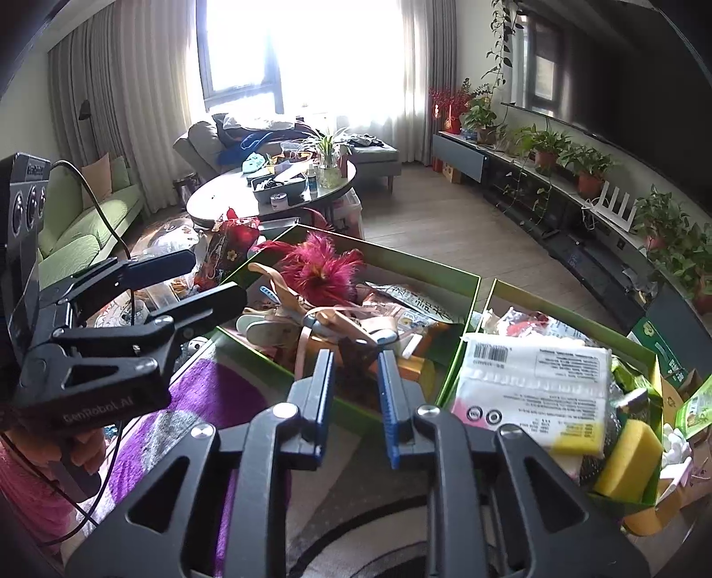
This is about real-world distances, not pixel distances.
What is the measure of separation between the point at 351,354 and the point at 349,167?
3.584ft

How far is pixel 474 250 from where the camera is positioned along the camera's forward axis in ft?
4.431

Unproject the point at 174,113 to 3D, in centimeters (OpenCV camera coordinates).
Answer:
(-149.7, -143.7, 149.6)

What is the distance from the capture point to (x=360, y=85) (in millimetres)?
1915

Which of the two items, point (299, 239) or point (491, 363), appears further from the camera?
point (299, 239)

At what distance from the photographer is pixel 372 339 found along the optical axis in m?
0.200

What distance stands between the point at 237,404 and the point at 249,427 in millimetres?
228

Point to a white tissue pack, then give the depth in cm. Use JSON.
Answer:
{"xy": [534, 383], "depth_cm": 16.8}

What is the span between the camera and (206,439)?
0.061m

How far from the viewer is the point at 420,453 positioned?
6.5 centimetres

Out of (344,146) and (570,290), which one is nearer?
(344,146)

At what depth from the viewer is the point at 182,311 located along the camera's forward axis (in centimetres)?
10.3

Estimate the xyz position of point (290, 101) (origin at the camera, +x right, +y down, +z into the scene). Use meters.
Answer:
(-0.590, -1.638, 1.914)

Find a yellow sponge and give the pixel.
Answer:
(628, 462)

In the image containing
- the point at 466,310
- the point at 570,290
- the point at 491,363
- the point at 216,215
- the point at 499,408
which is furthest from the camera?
the point at 570,290

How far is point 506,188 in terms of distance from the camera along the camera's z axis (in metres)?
1.513

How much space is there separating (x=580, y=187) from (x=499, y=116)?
92.1 cm

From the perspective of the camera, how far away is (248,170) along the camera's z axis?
117.0 centimetres

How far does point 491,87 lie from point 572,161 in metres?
0.958
